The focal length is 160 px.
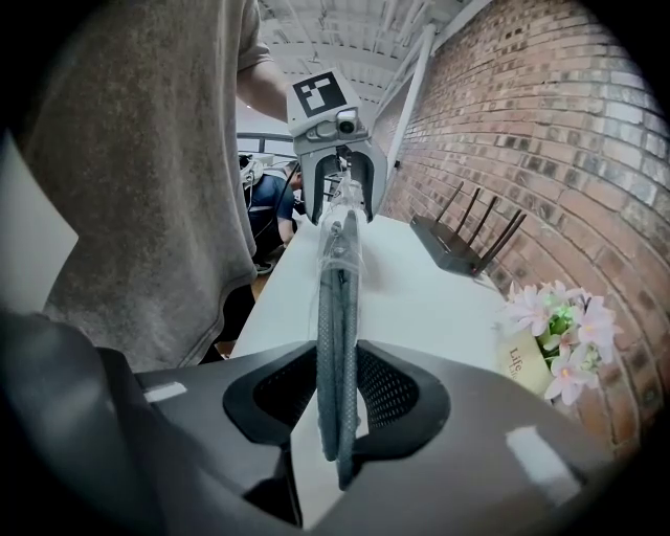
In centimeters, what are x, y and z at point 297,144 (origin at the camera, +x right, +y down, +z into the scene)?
(-5.3, -15.8, 17.9)

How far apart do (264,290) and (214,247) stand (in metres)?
0.09

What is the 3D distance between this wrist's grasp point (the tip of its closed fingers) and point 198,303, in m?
0.15

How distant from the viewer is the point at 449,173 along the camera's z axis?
2.272 feet

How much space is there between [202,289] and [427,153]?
1434 mm

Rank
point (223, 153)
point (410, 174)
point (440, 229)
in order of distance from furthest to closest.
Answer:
point (410, 174) > point (440, 229) > point (223, 153)

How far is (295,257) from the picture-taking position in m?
0.28

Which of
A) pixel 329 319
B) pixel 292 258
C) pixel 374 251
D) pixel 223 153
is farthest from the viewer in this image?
pixel 374 251

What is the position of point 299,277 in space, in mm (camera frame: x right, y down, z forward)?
(-60, 24, 245)

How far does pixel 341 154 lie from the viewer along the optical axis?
0.19 m

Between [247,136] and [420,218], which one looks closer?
[420,218]

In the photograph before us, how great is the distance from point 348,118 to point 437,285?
340mm

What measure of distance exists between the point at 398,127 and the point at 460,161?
94.2 cm

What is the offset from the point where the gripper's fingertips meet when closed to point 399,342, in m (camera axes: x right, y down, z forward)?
(0.091, 0.056, 0.087)

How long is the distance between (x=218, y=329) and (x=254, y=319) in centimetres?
5.8

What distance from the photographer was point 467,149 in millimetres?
544

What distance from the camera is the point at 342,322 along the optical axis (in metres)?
0.10

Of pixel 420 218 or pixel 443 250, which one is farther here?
pixel 420 218

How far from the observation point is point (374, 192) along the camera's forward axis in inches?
7.31

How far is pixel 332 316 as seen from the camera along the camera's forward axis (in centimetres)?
10.4

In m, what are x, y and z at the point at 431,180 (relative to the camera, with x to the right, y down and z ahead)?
(0.615, -0.539, 0.872)

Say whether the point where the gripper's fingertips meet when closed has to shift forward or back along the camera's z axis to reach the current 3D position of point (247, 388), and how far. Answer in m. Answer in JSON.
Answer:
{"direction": "back", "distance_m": 0.061}

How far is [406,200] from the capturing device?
1220 mm

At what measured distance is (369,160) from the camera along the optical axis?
182mm

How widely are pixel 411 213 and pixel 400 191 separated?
449mm

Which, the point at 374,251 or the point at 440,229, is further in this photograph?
the point at 440,229

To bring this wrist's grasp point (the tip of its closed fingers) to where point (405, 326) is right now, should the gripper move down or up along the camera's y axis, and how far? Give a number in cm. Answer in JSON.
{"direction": "down", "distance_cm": 4.2}
